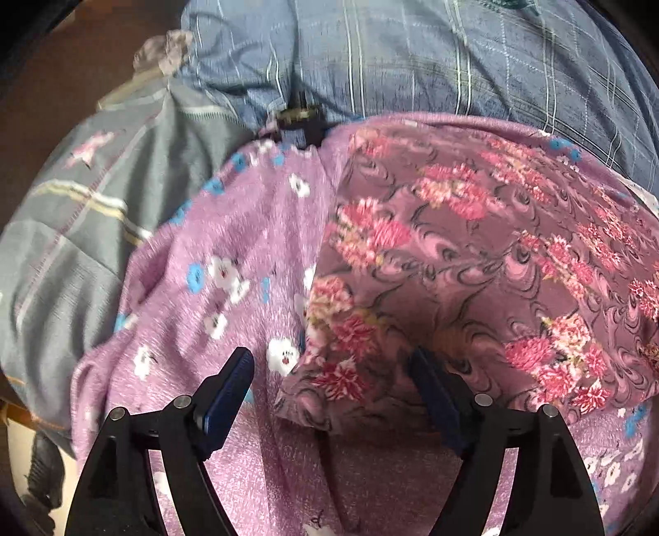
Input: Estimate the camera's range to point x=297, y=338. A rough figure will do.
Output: Around 14 centimeters.
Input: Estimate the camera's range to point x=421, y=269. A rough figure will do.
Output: Around 13 centimeters.
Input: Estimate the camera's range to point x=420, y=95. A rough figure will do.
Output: Around 27 centimeters.
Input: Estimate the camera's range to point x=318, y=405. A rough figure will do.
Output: Around 10 centimeters.
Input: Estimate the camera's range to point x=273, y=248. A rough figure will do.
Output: Around 18 centimeters.
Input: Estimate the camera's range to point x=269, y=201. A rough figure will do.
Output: Around 21 centimeters.
